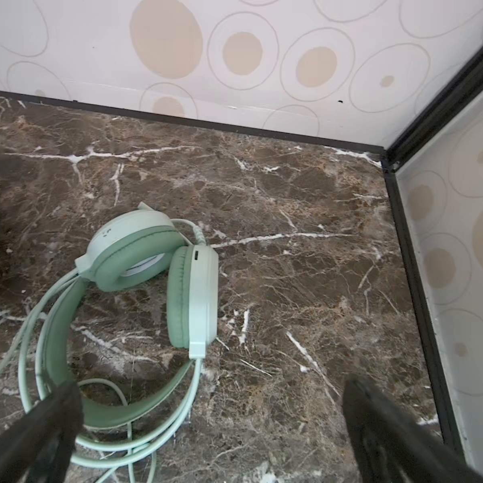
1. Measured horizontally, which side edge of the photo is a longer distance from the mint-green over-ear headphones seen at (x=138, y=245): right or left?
Right
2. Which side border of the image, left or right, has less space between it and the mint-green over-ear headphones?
Left
